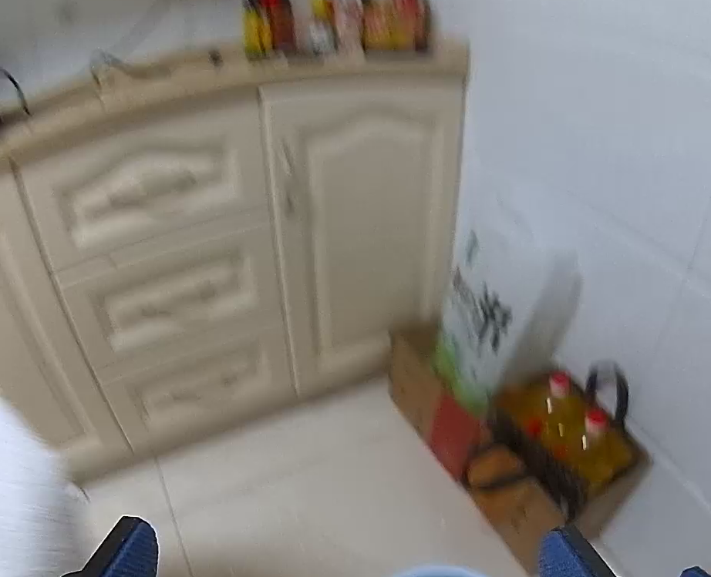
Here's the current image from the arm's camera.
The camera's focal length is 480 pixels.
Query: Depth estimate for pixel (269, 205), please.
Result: Looks like 84.9 cm.
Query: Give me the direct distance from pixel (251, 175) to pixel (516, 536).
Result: Estimated: 89.6 cm.
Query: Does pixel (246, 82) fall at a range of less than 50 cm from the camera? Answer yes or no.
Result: No.
